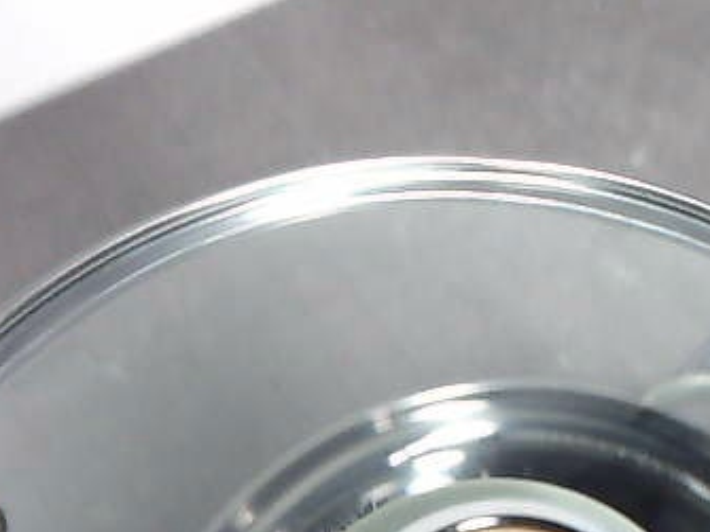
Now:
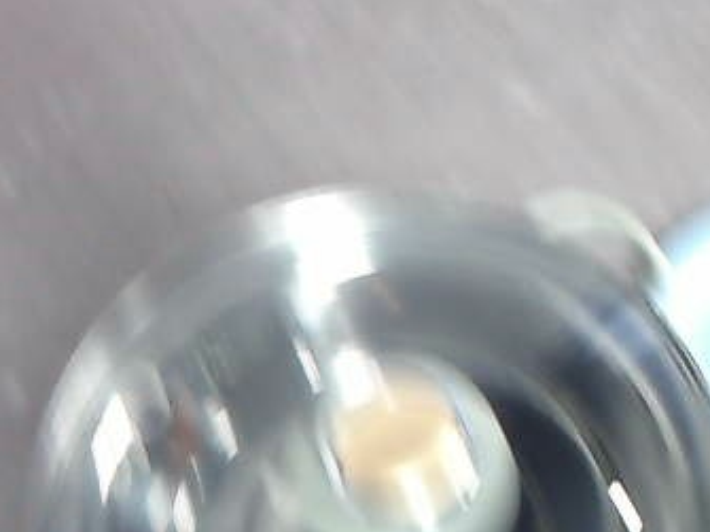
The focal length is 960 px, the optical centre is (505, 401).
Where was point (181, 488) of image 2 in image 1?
out of view
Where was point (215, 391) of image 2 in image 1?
out of view
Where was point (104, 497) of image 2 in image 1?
out of view
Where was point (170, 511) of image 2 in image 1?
out of view
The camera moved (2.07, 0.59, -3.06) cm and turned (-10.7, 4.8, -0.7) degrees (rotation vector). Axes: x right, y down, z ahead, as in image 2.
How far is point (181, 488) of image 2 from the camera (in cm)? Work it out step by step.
Same point in image 1: out of view, so can't triangulate
Depth by eye ~ 37.5 cm
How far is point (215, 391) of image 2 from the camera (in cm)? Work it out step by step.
Same point in image 1: out of view, so can't triangulate
Depth by eye ~ 37.7 cm
